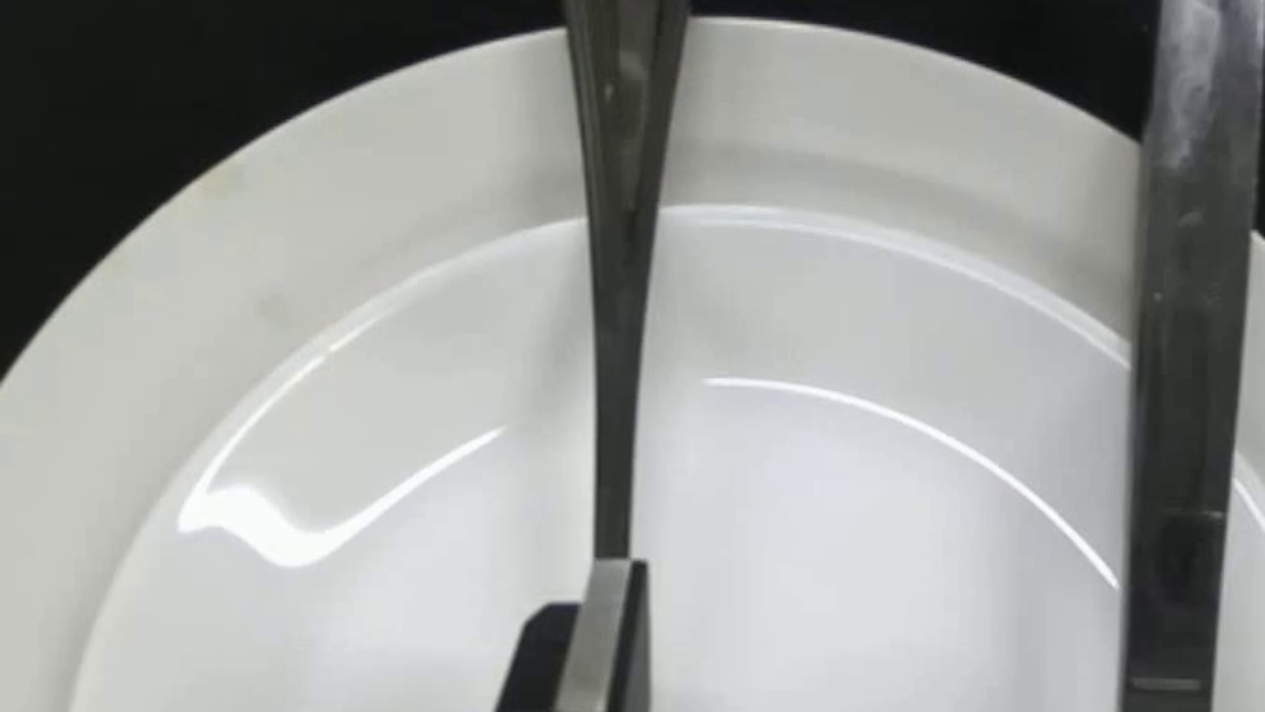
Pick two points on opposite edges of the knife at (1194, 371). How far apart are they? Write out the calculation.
Physical span ≈ 1.5 cm
Edge pixels: (1134, 368), (1242, 375)
Apparent span = √((1242 - 1134)² + (375 - 368)²) = 108 px
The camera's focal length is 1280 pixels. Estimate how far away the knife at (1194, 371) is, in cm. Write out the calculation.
Distance from the camera = focal length × physical span / apparent span = 1280 × 1.5 / 108 = 17.8 cm
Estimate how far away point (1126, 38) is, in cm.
19.7
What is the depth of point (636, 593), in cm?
14.7
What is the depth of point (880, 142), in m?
0.183
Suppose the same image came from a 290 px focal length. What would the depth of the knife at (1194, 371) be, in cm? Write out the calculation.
Distance from the camera = focal length × physical span / apparent span = 290 × 1.5 / 108 = 4.0 cm
